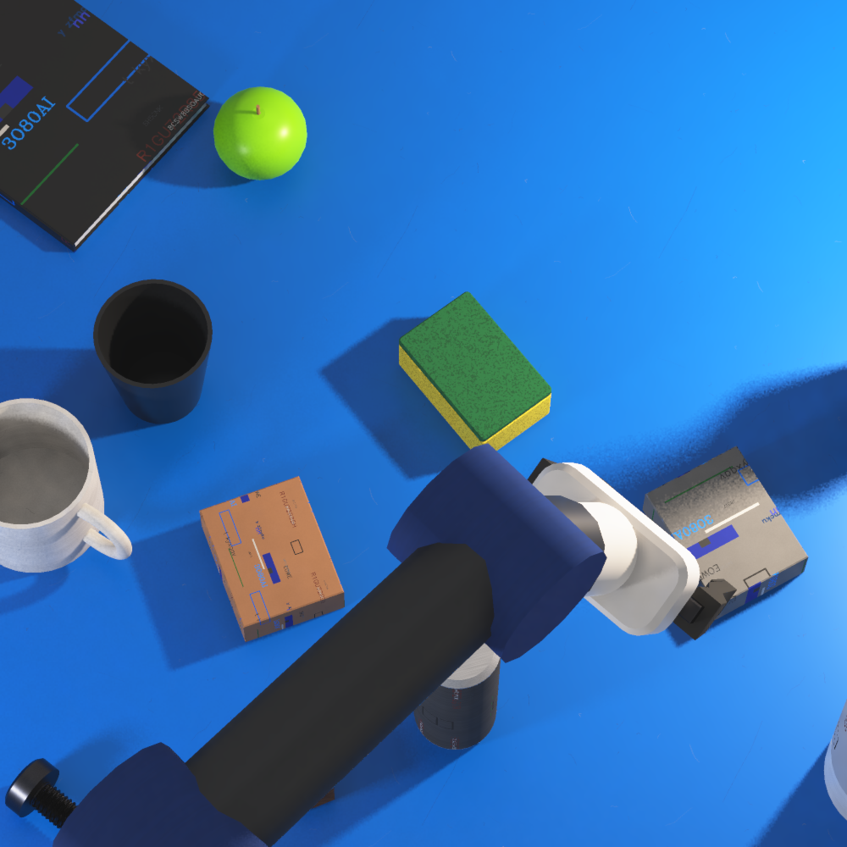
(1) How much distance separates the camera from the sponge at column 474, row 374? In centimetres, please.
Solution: 226cm
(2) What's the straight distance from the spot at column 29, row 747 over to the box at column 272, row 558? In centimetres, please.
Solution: 20cm
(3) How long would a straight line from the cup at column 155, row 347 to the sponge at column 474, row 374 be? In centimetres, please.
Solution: 22cm
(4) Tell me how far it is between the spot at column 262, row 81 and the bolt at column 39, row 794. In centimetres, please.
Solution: 54cm
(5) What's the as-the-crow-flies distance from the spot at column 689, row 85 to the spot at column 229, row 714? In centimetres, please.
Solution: 55cm
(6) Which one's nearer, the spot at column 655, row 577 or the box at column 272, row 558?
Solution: The spot at column 655, row 577
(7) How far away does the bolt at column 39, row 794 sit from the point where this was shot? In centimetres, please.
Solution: 217cm
